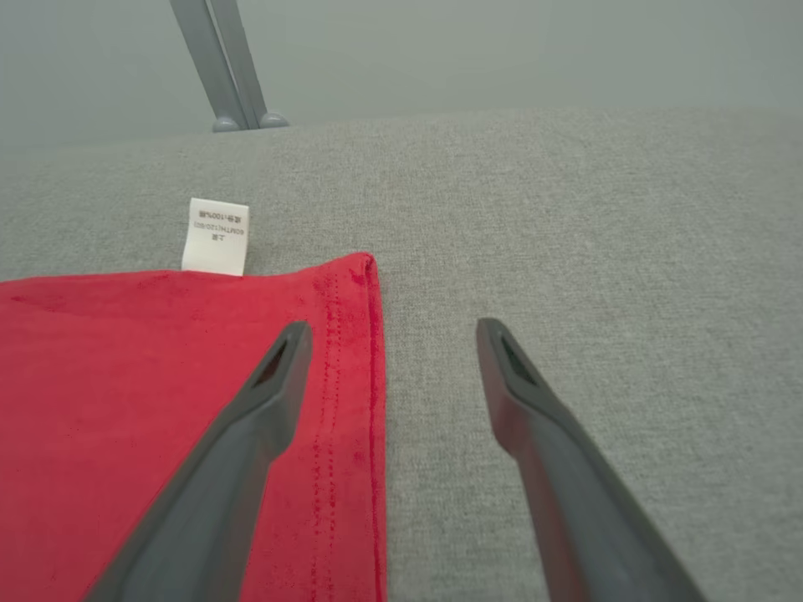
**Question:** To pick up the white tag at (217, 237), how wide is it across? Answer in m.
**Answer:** Approximately 0.026 m.

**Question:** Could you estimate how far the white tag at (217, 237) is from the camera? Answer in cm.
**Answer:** Approximately 18.3 cm.

